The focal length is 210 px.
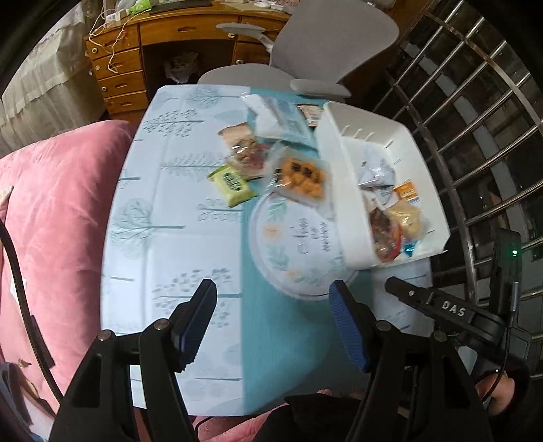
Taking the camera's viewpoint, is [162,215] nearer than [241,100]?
Yes

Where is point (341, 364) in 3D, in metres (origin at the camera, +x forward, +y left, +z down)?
(0.285, -0.120, 0.225)

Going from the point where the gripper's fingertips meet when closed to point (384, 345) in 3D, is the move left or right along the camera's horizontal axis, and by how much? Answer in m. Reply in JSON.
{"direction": "right", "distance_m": 0.046}

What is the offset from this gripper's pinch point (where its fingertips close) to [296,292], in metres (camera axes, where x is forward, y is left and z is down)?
(0.177, -0.039, 0.060)

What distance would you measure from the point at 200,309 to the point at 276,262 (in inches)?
8.96

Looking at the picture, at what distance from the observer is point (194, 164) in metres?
0.34

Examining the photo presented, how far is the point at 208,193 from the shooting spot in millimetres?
325

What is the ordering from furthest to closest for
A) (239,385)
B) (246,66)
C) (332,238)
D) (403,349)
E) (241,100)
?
(246,66), (241,100), (332,238), (239,385), (403,349)

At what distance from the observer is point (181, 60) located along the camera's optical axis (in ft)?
3.29

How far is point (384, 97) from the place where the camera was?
65.3cm

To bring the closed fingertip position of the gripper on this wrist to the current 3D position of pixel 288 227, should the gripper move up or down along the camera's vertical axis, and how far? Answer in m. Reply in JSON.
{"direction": "up", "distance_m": 0.039}

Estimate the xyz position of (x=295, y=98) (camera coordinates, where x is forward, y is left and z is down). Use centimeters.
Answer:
(45.1, -6.4, -33.3)

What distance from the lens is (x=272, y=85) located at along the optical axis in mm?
733

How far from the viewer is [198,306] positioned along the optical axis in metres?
0.09

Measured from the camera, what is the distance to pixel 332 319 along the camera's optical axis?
0.31 metres

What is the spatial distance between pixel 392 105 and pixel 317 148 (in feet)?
1.82

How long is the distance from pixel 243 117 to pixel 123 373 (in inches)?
17.69

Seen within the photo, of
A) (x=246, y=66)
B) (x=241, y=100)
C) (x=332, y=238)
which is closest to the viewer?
(x=332, y=238)

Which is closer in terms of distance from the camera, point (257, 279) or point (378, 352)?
point (378, 352)

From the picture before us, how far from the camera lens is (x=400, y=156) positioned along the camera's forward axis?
436mm

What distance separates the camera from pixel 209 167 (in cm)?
34.0

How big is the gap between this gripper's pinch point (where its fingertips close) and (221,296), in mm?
177

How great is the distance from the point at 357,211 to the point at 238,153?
0.20 metres

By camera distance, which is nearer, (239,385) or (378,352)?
(378,352)

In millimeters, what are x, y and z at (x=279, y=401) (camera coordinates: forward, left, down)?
(246, -15, 265)

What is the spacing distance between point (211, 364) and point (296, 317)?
14.5 centimetres

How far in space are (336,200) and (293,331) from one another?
0.747 ft
